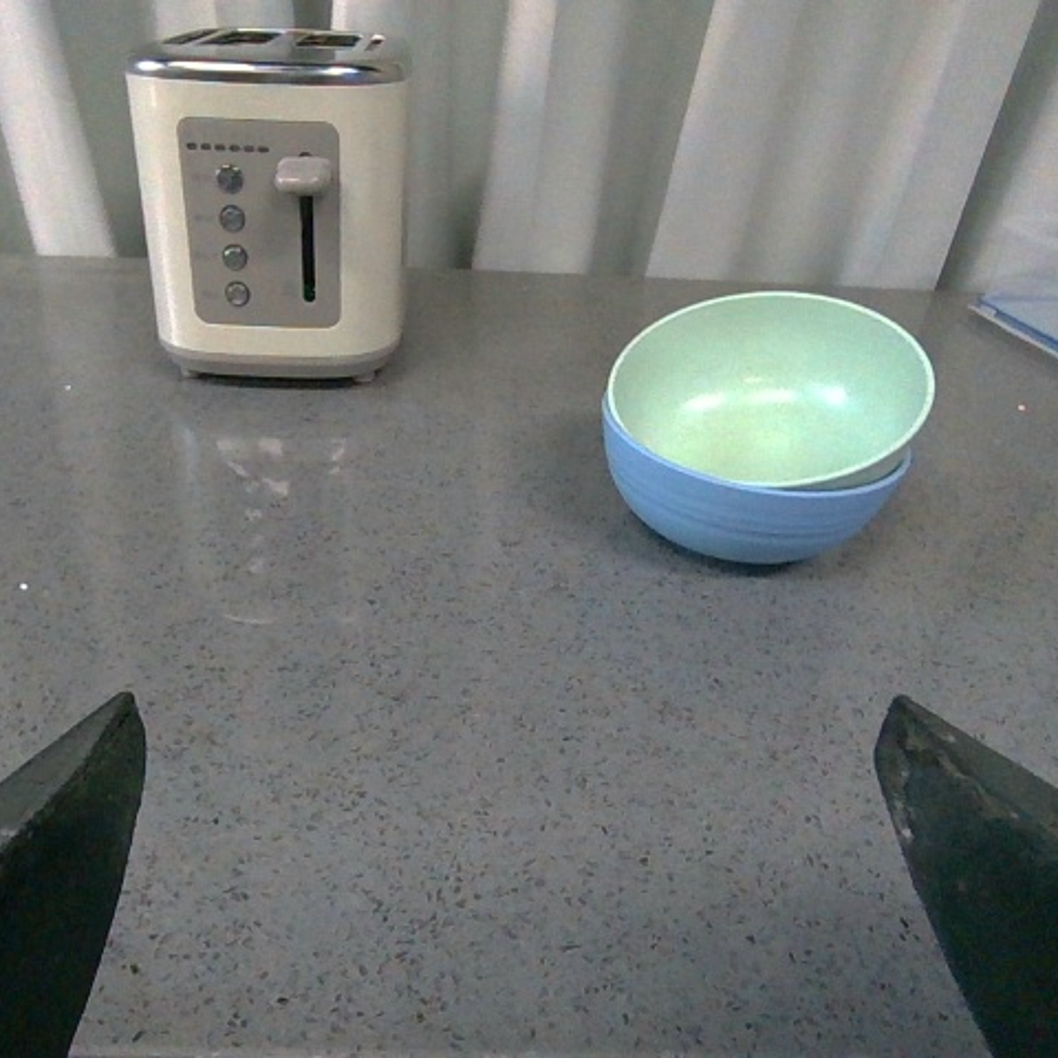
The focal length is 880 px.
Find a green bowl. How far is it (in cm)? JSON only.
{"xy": [781, 386], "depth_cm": 43.8}
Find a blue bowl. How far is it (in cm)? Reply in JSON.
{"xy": [713, 516], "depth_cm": 35.9}
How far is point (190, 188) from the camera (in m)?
0.466
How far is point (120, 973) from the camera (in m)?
0.225
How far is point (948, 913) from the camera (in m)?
0.089
